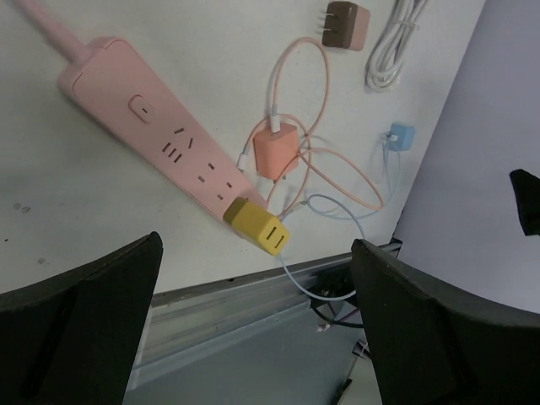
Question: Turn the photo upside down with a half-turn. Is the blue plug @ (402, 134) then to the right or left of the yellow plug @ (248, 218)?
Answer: left

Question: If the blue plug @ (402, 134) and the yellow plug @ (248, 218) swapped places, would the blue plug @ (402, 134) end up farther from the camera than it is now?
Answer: no

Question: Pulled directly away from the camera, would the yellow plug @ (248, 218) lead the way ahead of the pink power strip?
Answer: yes

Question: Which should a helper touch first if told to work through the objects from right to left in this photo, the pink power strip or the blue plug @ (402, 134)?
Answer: the blue plug

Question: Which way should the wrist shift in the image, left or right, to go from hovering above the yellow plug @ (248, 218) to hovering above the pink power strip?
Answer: left

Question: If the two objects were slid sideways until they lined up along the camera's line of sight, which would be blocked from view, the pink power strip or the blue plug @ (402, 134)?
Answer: the blue plug

